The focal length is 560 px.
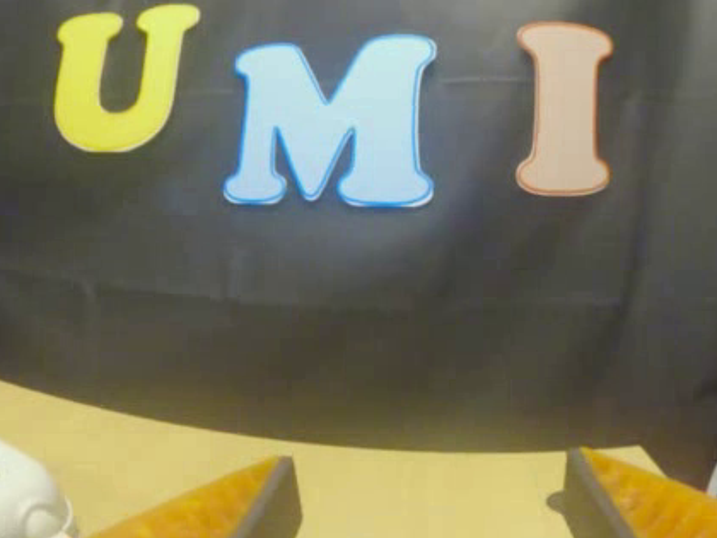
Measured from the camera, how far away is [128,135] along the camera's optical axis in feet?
2.90

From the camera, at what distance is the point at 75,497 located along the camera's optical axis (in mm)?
533

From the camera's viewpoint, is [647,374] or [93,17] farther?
[93,17]

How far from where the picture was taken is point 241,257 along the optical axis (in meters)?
0.86

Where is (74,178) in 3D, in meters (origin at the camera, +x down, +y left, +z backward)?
(-0.175, 0.538, -0.908)

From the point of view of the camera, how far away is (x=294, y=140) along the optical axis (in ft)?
2.72

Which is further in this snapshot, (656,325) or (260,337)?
(260,337)

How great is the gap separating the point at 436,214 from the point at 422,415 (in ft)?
1.17

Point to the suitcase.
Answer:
(28,501)

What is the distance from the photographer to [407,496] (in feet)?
1.95

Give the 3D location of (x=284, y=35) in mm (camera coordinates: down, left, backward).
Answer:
(-430, 133, -816)

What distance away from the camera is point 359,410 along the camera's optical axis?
0.84 meters

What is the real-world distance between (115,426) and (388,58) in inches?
29.86

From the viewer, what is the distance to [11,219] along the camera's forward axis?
93.8 cm

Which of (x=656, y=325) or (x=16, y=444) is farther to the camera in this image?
(x=656, y=325)

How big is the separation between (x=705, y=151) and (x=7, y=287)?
4.279 ft

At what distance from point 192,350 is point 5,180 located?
56.6 cm

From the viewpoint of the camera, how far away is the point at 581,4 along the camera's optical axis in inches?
28.09
